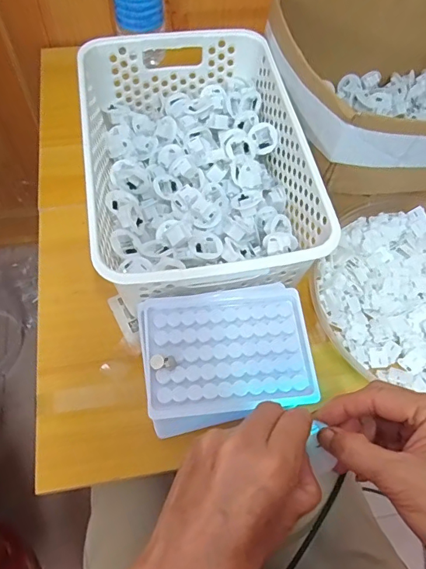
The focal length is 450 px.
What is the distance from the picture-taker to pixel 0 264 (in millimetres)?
1025

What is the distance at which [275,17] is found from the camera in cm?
47.4

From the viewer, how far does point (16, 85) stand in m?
0.72

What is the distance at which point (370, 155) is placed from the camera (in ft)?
1.42

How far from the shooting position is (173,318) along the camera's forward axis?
1.225 ft

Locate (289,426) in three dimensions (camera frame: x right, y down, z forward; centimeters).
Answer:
(4.1, 7.6, 24.4)

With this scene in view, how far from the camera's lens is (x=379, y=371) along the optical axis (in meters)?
0.44

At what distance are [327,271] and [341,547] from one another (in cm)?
26.4

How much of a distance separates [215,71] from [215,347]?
0.36 meters

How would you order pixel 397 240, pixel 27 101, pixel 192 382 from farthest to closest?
pixel 27 101
pixel 397 240
pixel 192 382

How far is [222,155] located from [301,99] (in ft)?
0.32

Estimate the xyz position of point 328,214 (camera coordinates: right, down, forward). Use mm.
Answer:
(101, -62, 395)

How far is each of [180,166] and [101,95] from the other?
0.14 metres

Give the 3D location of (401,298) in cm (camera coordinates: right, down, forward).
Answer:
(19.4, 1.4, 46.6)

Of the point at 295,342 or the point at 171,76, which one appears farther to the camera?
the point at 171,76

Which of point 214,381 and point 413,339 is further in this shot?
point 413,339

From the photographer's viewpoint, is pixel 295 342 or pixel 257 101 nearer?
pixel 295 342

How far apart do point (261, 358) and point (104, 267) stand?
0.14 metres

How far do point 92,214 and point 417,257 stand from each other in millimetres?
338

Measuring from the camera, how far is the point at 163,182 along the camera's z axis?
0.48m

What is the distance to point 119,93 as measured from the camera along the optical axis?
54.0cm

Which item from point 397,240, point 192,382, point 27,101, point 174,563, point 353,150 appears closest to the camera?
point 174,563

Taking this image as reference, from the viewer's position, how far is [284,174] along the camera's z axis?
1.587ft
